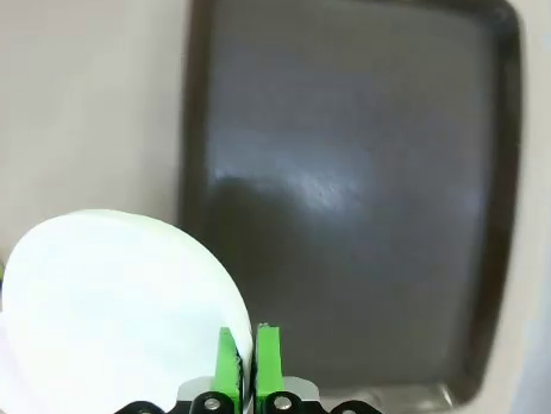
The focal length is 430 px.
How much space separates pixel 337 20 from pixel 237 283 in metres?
0.237

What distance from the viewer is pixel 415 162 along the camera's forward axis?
1.163 feet

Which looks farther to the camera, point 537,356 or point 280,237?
point 537,356

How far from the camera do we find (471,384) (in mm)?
361

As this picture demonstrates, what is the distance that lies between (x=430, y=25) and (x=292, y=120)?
6.01 inches

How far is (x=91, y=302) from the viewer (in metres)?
0.166

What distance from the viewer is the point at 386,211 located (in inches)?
14.08

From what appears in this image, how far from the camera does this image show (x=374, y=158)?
0.352 meters

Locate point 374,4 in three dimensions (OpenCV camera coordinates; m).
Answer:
(0.086, -0.174, 0.337)

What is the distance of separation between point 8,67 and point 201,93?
0.186 m

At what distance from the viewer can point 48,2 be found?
32.3 centimetres

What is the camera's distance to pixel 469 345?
0.370 m

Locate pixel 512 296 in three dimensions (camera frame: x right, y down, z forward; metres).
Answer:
(0.234, 0.084, 0.374)

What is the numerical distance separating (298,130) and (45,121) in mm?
219

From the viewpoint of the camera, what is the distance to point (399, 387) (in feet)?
1.239

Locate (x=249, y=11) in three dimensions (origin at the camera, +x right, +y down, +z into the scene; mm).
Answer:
(-19, -162, 333)

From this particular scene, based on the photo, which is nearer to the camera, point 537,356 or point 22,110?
point 22,110

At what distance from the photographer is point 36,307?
162 mm

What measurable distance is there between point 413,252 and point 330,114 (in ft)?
0.453

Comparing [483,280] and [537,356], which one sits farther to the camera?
[537,356]

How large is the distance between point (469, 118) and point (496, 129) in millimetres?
29
